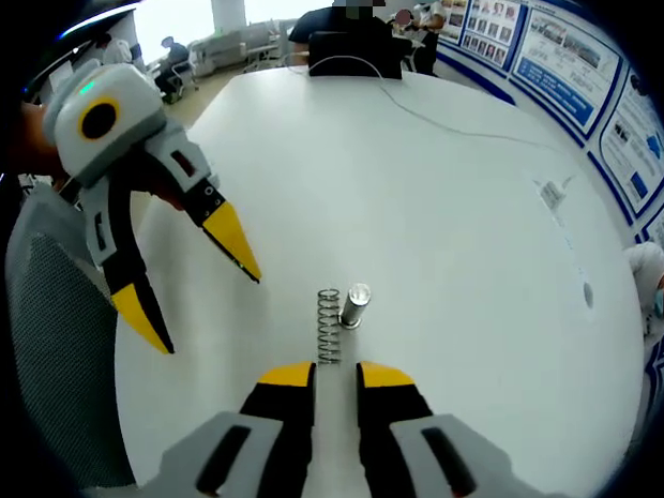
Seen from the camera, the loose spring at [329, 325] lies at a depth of six inches.
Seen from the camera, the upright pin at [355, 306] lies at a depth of four inches.
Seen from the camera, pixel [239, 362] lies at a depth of five inches.
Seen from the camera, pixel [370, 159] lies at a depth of ten inches.
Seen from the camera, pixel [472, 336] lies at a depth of six inches.
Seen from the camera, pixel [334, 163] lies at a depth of nine inches.
